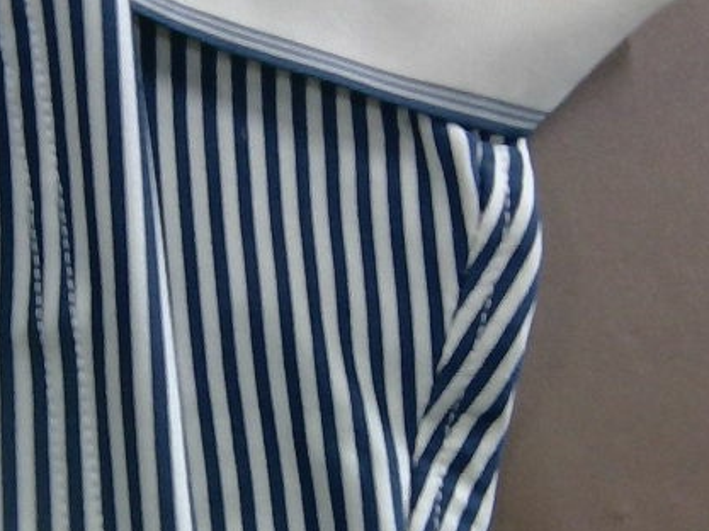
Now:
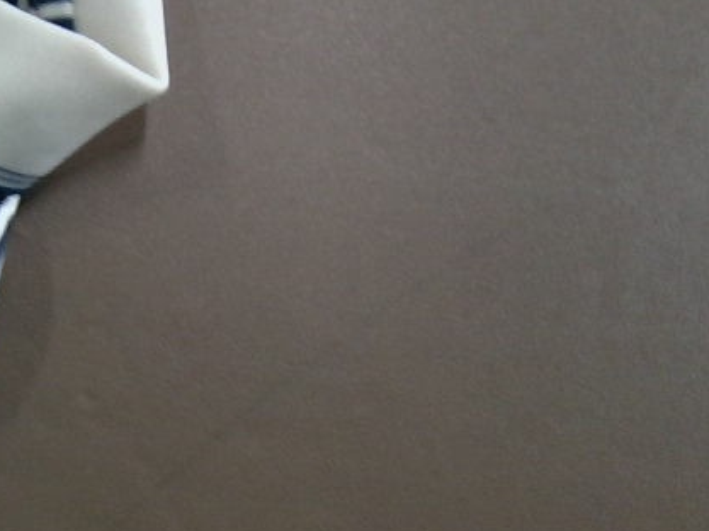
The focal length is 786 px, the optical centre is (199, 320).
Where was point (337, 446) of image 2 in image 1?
out of view
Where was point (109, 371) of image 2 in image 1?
[652, 307]
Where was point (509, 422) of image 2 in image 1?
out of view
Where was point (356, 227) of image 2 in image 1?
out of view
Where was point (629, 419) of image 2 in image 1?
out of view
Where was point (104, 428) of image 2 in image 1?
[659, 367]
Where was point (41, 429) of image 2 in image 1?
[594, 380]
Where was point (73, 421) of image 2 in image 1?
[626, 365]
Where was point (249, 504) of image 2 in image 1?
out of view
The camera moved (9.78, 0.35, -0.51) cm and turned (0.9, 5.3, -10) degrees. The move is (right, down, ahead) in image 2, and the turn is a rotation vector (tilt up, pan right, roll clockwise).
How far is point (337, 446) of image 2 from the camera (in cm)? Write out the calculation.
Match in image 1: out of view, so can't triangulate
Depth by eye ≈ 18.1 cm
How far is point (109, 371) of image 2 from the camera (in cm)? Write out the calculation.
Match in image 1: (652, 307)
Lens distortion: small
Without the rotation = (652, 307) rotated by (-0.9, -5.3, 10) degrees = (555, 389)
Disparity in x = 555 − 109 = 446 px
Pixels from centre = 555 − 199 = 356 px
Depth = (focal length × move right − pixels from centre × move ahead) / disparity = (786 × 9.78 − 356 × (-0.51)) / 446 = (7687.08 − (-181.56)) / 446 = 7868.64 / 446 = 17.6 cm
